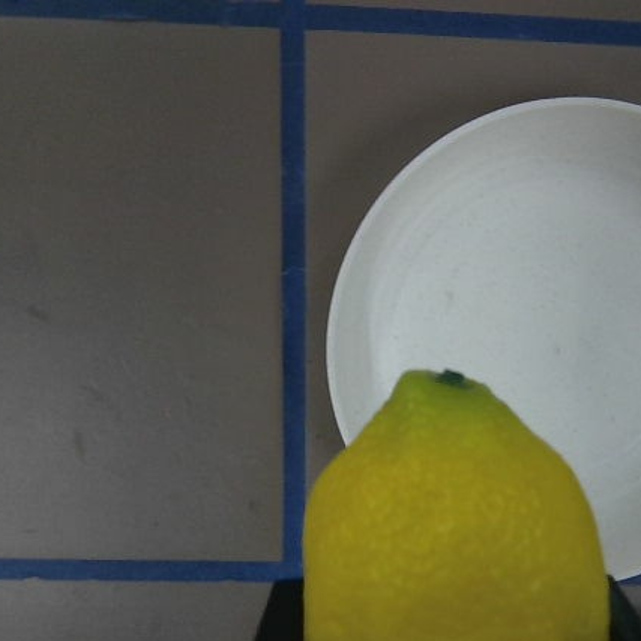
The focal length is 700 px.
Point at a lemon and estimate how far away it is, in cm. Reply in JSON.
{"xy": [455, 581], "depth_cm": 12.0}
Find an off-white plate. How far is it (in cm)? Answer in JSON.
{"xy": [575, 254], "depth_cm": 29.8}
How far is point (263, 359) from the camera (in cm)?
30.2
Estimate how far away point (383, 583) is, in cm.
12.2
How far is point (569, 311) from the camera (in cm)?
30.2
